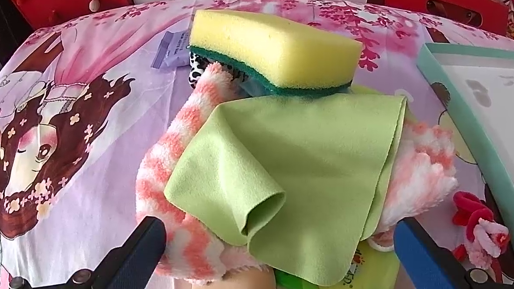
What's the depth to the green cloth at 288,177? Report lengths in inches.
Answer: approx. 5.0 inches
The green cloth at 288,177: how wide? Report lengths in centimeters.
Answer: approx. 9.2 centimeters
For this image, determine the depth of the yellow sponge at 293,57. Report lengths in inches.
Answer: approx. 4.7 inches
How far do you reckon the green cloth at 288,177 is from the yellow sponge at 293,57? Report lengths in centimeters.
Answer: approx. 5.6 centimeters
